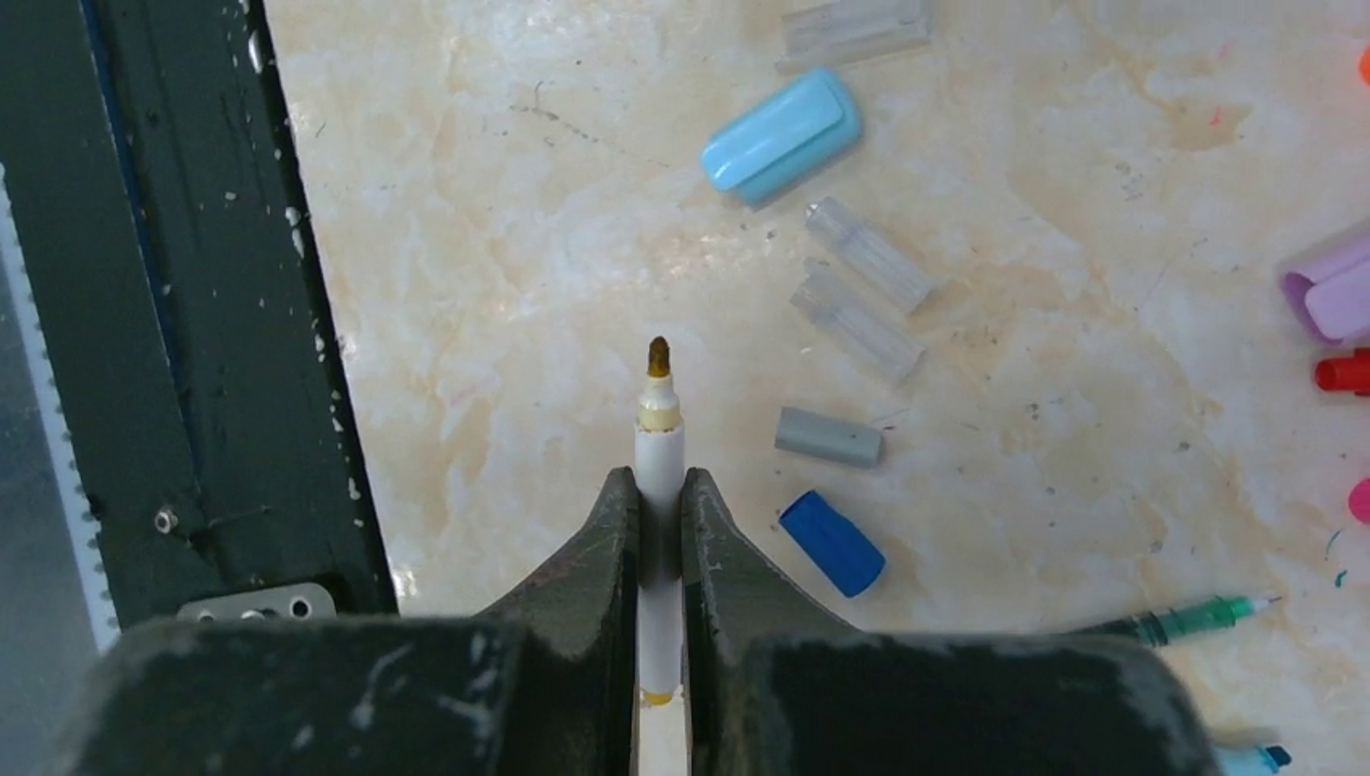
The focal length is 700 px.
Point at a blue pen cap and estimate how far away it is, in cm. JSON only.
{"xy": [834, 542], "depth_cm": 20.6}
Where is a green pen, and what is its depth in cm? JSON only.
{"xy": [1162, 626], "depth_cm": 19.4}
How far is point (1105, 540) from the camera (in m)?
0.202
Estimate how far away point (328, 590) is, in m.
0.249
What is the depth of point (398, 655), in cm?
3.4
